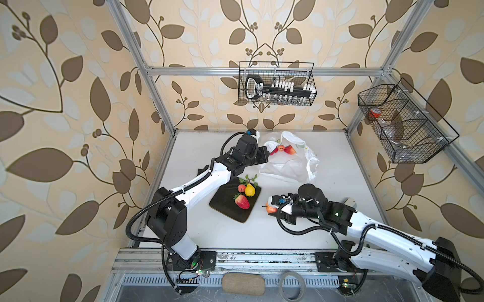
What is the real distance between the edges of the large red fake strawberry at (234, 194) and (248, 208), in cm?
9.4
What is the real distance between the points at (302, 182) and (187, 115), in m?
0.80
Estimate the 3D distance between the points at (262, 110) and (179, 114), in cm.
52.9
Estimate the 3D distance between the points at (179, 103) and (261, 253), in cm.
91.7
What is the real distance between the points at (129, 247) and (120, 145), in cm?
46.3
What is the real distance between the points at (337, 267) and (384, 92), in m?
0.86
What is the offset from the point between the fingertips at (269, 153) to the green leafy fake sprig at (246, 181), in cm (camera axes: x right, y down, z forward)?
-10.3, 14.6, 13.9
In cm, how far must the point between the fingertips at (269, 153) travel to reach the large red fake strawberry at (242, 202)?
26.0
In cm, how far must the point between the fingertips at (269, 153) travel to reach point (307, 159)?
16.3
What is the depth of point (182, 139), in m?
1.21
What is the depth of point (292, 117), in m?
1.19
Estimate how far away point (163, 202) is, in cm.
48.5
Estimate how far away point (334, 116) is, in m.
1.18
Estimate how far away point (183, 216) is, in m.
0.44
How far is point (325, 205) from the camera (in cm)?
58.0
